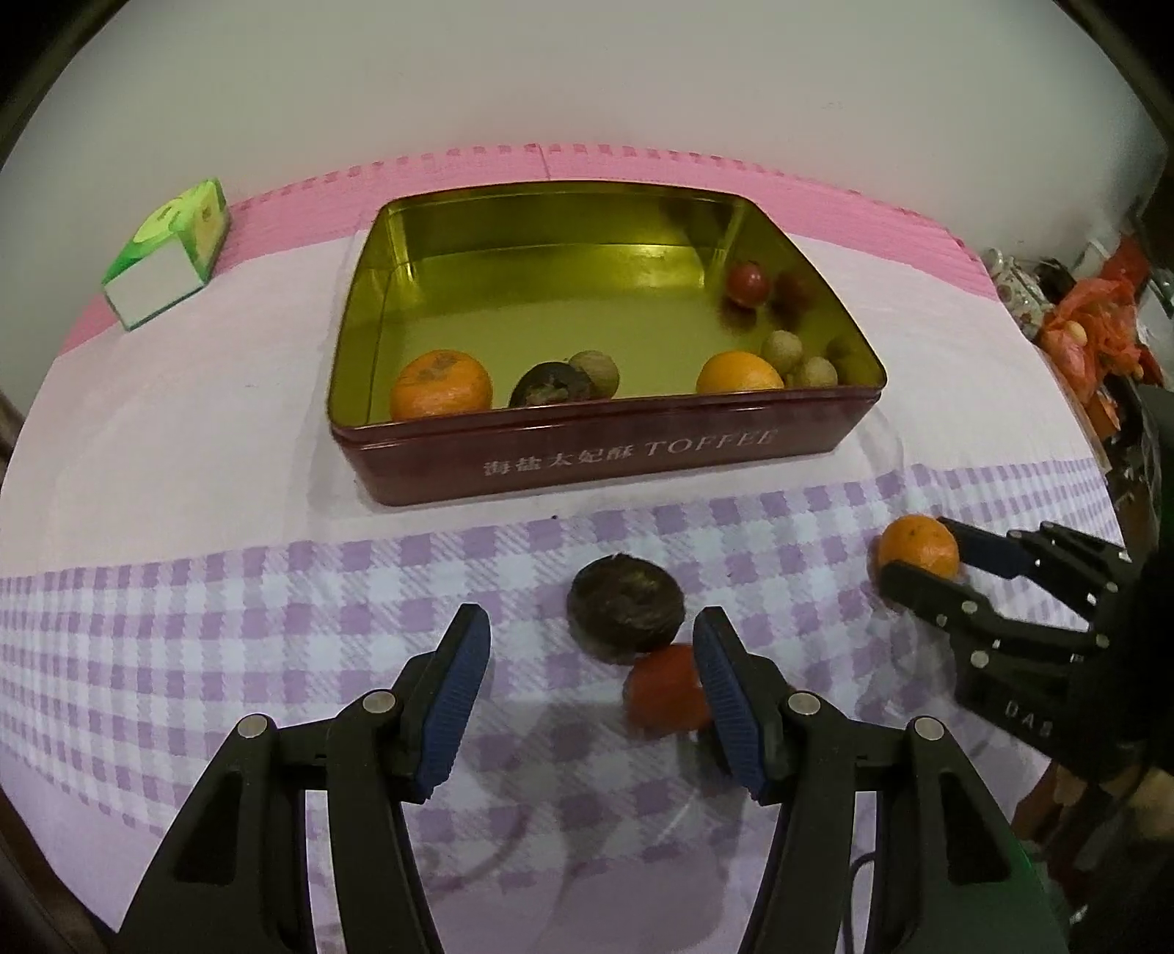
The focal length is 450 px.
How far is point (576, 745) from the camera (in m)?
0.14
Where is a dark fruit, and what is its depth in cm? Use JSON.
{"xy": [625, 607], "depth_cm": 13.8}
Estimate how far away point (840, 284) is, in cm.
29.2
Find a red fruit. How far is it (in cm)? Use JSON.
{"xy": [662, 690], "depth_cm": 12.9}
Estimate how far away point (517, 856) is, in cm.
11.7
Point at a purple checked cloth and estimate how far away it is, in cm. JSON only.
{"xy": [544, 787], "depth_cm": 13.0}
